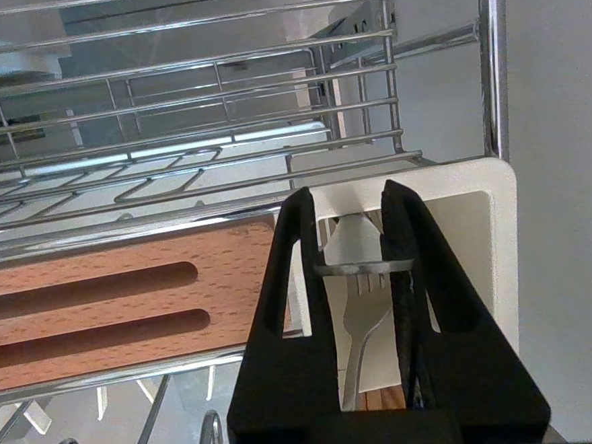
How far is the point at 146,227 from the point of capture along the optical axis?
5.90 inches

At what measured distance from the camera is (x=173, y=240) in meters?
0.146

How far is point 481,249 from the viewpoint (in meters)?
0.158

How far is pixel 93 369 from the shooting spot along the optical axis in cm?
15.4

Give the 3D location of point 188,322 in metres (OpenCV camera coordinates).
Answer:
(-0.038, 0.036, 0.156)

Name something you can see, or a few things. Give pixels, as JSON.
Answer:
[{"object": "white utensil cup", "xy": [493, 245]}, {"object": "silver fork", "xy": [364, 306]}]

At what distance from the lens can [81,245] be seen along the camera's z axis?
147 millimetres

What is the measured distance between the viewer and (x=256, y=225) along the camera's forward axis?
0.147 m

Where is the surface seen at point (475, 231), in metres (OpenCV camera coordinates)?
(0.066, 0.003, 0.158)

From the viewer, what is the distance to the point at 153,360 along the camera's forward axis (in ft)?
0.508

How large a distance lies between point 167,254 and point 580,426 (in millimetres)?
217

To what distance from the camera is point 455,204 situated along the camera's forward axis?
0.536 feet

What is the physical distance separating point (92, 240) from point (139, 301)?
0.025m

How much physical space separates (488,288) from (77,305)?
14.5 cm

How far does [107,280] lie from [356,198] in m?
0.089
